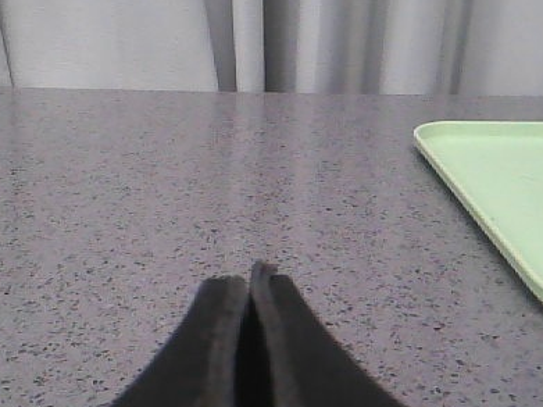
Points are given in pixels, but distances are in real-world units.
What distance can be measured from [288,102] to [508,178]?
0.23 meters

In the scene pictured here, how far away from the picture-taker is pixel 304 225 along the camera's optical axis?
0.38m

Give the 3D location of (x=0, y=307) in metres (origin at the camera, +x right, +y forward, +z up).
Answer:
(-0.117, 0.294, -0.045)

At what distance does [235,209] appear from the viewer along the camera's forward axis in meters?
0.40

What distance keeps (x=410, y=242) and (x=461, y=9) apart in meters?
0.37

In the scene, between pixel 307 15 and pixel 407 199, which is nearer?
pixel 407 199

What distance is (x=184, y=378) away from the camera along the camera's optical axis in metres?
0.08

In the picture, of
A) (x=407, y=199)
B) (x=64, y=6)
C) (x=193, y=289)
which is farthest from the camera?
(x=64, y=6)

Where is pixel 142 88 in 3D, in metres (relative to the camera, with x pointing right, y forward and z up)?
(-0.125, 0.647, 0.111)

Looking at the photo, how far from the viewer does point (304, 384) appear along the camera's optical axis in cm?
8.2

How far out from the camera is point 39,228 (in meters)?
0.36

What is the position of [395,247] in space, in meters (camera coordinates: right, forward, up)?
(0.064, 0.358, -0.023)

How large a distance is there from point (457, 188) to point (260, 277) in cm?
30.0

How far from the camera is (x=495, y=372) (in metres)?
0.27

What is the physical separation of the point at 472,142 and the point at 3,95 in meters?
0.41

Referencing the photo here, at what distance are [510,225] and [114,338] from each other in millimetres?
225

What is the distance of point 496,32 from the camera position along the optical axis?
660 mm

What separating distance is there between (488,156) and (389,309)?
0.23 m

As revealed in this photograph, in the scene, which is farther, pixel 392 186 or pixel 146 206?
pixel 392 186

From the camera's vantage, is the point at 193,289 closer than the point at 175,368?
No

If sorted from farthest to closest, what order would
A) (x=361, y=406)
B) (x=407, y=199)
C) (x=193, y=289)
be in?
1. (x=407, y=199)
2. (x=193, y=289)
3. (x=361, y=406)

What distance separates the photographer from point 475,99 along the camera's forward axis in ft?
2.13

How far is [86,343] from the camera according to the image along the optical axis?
0.893ft
